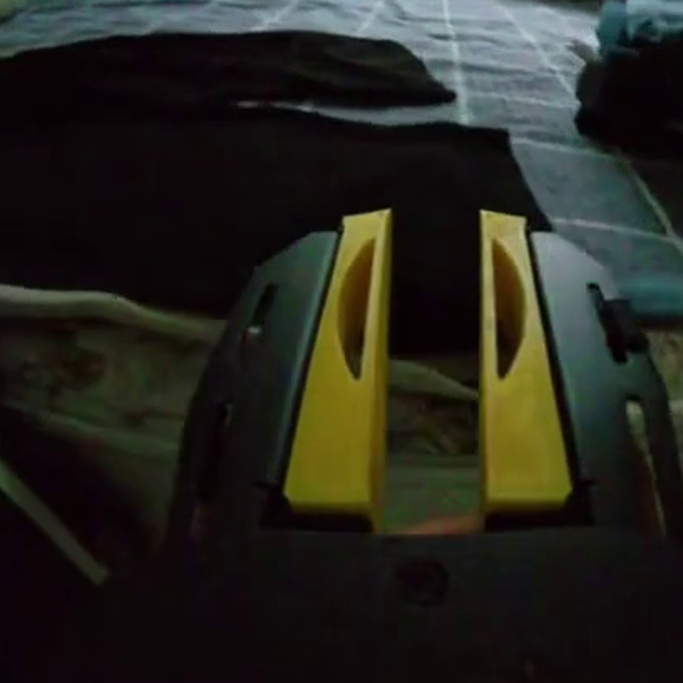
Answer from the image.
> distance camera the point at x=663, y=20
43.1 cm
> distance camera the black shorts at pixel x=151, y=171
46.1 cm
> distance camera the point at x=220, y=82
66.2 cm
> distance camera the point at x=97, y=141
49.8 cm
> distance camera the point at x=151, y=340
34.5 cm
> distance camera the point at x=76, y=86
62.4 cm
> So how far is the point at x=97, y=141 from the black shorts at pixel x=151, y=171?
11.2 cm
